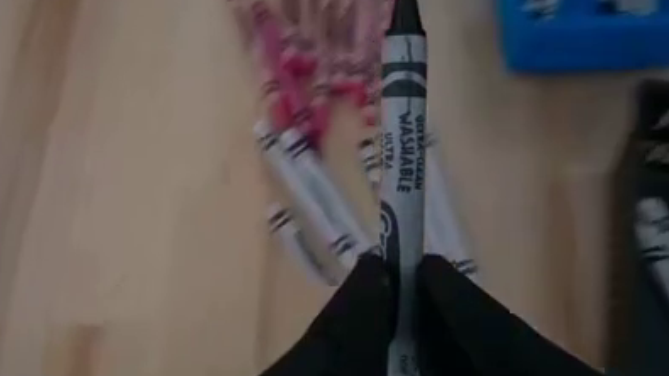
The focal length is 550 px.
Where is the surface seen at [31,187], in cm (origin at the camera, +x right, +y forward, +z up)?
(-14.5, 26.6, 0.0)

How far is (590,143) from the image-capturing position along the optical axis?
0.840ft

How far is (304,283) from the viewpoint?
24.2 cm

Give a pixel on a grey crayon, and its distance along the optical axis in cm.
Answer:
(402, 134), 10.2 cm

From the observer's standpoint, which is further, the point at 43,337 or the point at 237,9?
the point at 237,9

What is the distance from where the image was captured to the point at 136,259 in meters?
0.251

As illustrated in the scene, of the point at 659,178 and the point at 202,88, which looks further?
the point at 202,88

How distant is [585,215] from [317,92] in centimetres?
13.7

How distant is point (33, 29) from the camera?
0.974 ft

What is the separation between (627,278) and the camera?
20.5 centimetres

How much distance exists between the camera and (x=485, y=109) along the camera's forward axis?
26.5 cm

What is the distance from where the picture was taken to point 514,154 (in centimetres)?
25.6

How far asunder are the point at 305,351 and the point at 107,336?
0.202 m

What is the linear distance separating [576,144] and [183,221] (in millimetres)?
188

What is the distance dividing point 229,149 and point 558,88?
163mm

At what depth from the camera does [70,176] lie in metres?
0.267

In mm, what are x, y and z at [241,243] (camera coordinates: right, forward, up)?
(-42, 250, -25)

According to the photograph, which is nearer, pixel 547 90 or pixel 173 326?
pixel 173 326
